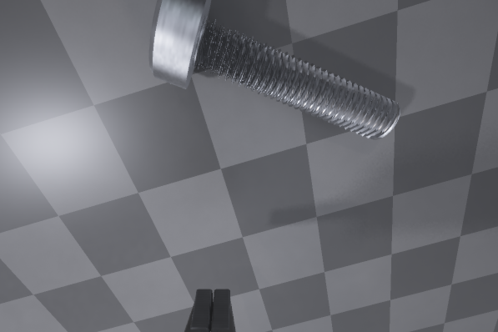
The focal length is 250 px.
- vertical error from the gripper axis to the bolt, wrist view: up: 9.4 centimeters
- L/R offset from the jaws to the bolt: right: 1.9 centimeters
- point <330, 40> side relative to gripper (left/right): right
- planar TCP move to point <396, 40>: right: 9.1 centimeters, up: 10.5 centimeters
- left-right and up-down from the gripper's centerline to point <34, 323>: left: 14.4 centimeters, down: 8.1 centimeters
